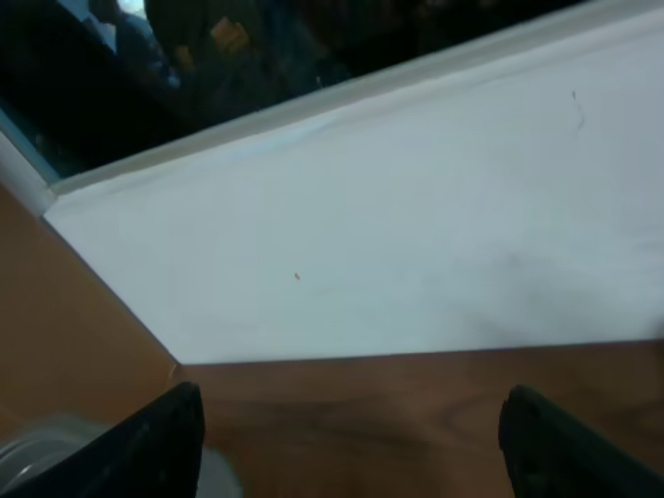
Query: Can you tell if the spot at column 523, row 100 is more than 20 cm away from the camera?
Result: Yes.
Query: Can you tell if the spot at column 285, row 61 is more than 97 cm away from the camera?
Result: No.
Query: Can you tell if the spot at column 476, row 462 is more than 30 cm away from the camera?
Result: Yes.
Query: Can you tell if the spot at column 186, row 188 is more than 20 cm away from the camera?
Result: Yes.
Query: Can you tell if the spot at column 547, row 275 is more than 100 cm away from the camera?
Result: No.
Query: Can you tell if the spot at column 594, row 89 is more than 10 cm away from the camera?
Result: Yes.
